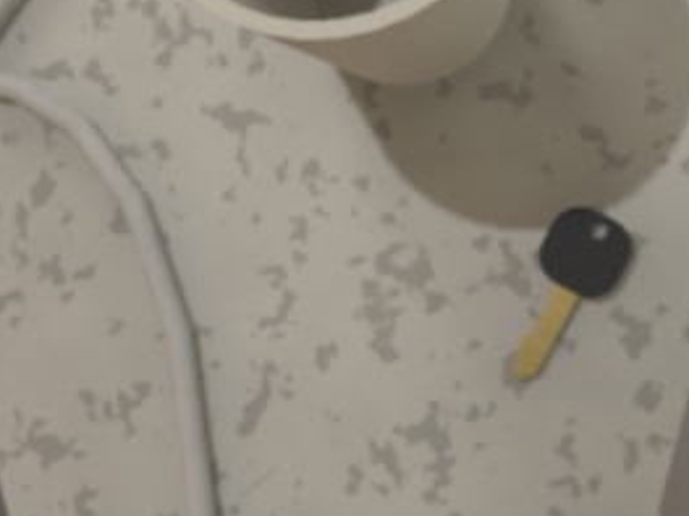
So how far away from us is the key at pixel [572, 276] in this picture? (in cm) Roughly is fine. Digits only. 28
I want to know how far the spot at [48, 72] is from the camera. (in cm) Roughly is fine. Digits only. 31
Quick sanity check: the spot at [127, 100] more than 56 centimetres out from the camera? (Y/N) N
The spot at [213, 383] is how far from the camera? (in cm) Roughly is fine. Digits only. 29
What's the range from the camera to the spot at [493, 221]? (in cm) Roughly is fine. Digits only. 28
In this image, is the spot at [210, 98] over 10 centimetres away from the camera? (Y/N) Y
